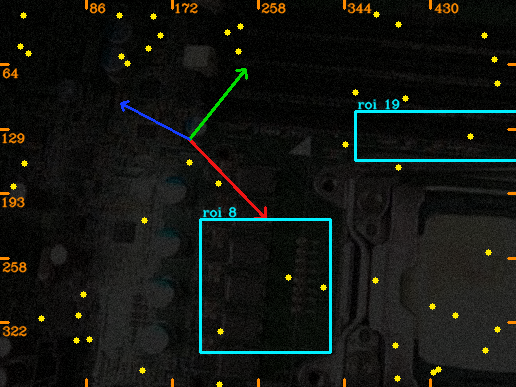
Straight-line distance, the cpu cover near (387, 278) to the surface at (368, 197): 2.3 centimeters.
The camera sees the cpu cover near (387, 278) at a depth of 17.4 centimeters.
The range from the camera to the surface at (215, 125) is 19.0 centimeters.
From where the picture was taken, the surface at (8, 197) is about 19.0 centimeters away.
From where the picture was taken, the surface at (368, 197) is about 17.9 centimeters away.
